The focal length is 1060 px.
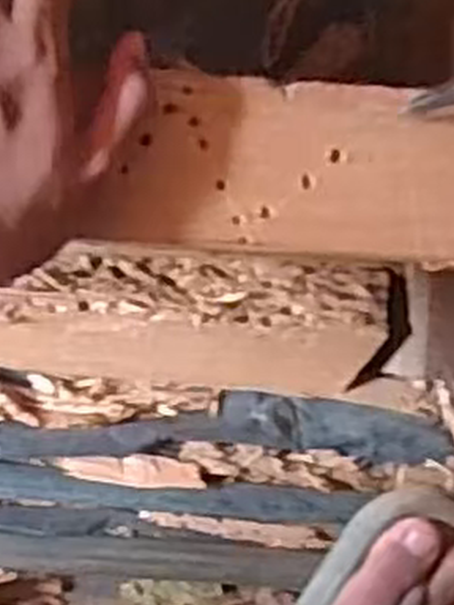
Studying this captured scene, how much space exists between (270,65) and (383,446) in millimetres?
237

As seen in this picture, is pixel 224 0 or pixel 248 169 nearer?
pixel 248 169

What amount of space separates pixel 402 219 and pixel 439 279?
17.2 cm

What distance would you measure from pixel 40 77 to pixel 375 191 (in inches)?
6.27

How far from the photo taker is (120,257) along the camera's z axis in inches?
22.92

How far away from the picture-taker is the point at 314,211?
0.477 m

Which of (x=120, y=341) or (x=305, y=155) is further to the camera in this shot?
(x=120, y=341)

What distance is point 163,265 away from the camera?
23.16 inches

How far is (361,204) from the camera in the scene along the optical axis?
18.94 inches

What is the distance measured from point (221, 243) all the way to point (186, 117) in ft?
0.182

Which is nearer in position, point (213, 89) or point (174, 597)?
point (213, 89)

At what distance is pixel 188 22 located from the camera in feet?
2.092

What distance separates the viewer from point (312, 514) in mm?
636

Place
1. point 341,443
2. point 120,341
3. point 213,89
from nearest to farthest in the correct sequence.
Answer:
point 213,89 → point 120,341 → point 341,443

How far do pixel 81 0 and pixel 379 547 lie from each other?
359 mm

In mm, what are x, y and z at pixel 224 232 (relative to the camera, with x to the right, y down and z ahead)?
(-1, -30, 468)

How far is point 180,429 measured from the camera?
623 mm

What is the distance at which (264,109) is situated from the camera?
1.527ft

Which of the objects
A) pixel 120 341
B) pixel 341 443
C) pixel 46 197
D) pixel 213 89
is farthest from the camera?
pixel 341 443

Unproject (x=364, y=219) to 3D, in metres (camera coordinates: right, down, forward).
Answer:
(0.060, -0.036, 0.482)

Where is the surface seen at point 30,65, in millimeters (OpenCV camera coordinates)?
(-74, -89, 402)

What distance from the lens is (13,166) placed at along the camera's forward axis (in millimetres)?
403

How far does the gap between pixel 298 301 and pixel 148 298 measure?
84mm
